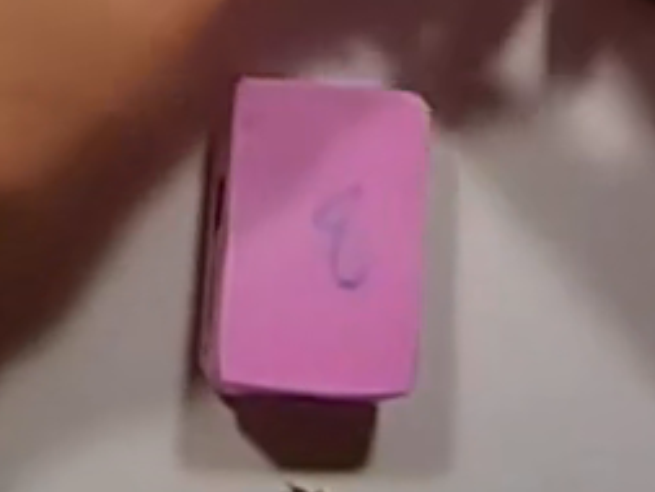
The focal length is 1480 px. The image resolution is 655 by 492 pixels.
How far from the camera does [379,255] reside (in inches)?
12.88

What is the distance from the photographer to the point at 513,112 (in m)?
0.36

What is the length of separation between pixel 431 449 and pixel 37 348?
9.9cm

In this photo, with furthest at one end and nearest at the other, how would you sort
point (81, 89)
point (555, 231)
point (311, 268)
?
point (555, 231) → point (311, 268) → point (81, 89)

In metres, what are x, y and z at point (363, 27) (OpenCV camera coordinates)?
(0.008, -0.052, 0.355)

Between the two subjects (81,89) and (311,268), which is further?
(311,268)

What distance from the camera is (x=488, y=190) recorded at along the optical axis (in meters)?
0.36

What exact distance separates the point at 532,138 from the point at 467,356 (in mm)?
55

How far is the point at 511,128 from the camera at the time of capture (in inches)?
14.29

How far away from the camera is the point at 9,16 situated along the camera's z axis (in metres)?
0.25

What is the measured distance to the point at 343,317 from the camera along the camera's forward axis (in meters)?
0.32

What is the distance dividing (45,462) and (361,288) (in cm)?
9.0

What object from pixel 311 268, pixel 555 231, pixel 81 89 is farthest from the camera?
pixel 555 231

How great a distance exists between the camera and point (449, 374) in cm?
36.3

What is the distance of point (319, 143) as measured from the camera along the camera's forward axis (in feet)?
1.07

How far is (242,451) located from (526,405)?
7.0 centimetres

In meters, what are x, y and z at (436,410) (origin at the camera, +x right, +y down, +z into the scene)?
(0.026, 0.040, 0.364)

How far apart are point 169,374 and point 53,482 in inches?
1.53

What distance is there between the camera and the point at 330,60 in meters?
0.36

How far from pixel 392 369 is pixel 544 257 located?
6.0 cm

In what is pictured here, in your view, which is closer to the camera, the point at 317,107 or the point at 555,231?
the point at 317,107

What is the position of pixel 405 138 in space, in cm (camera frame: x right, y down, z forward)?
(1.7, -2.3, 32.9)
